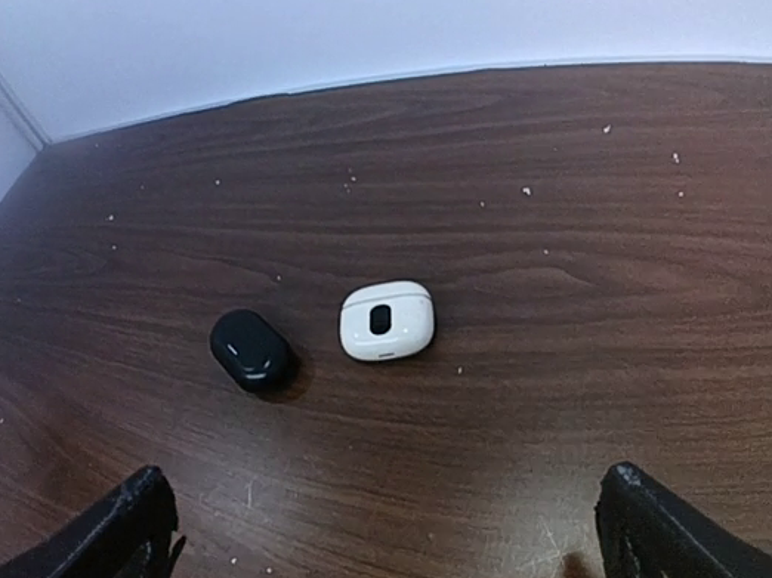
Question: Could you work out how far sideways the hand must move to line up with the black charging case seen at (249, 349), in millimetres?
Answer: 79 millimetres to the left

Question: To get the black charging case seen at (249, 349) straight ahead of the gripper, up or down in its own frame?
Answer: down

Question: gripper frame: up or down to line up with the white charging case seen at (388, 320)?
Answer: down

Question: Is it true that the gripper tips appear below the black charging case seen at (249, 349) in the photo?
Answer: yes

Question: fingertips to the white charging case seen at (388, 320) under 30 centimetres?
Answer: yes

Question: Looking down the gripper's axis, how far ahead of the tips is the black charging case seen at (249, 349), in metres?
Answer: about 0.171 metres

